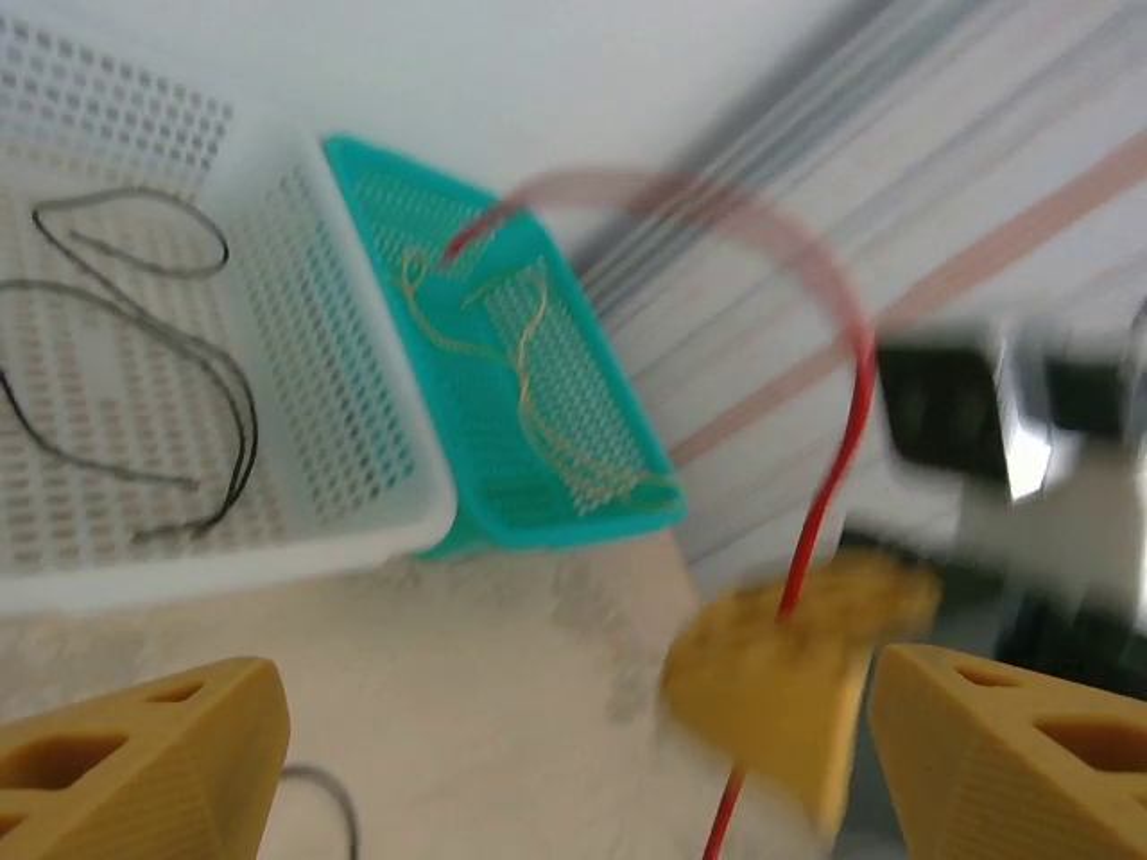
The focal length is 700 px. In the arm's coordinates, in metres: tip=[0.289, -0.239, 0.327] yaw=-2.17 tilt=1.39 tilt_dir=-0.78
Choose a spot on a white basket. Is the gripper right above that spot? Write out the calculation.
White basket: at (339, 421)
Going straight down, the gripper lands: below the image
Error right in the image ≈ 0.032 m
Error up in the image ≈ 0.287 m
Image right, in the arm's axes = (cos(yaw), sin(yaw)) = (cos(-2.17), sin(-2.17)) = (-0.564, -0.826)
Image up, in the arm's axes = (-sin(yaw), cos(yaw)) = (0.826, -0.564)
Move = error right × image right + error up × image up = 0.032 × (-0.564, -0.826) + 0.287 × (0.826, -0.564) = (0.219, -0.188) m
New position = tip + move = (0.289, -0.239) + (0.219, -0.188) = (0.508, -0.427) m
Distance to move = √(0.219² + (-0.188)²) = 0.289 m
Lined up (within 0.02 m)? 0.289 ≥ 0.02, so no
